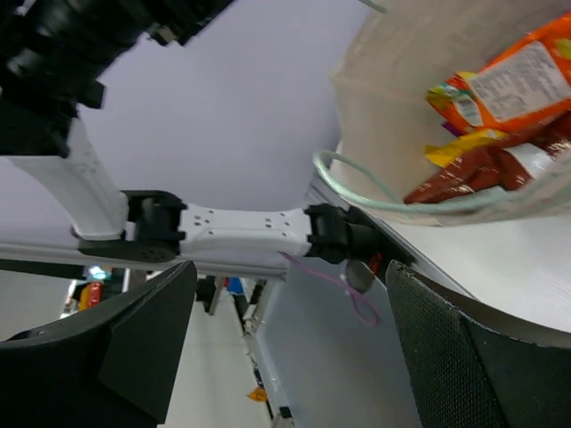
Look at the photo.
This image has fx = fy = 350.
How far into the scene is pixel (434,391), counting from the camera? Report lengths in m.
0.100 m.
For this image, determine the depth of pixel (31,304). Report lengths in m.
2.801 m.
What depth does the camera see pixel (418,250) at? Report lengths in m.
0.543 m.
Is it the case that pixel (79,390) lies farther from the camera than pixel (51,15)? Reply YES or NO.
NO.
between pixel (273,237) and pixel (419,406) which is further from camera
Pixel (273,237).
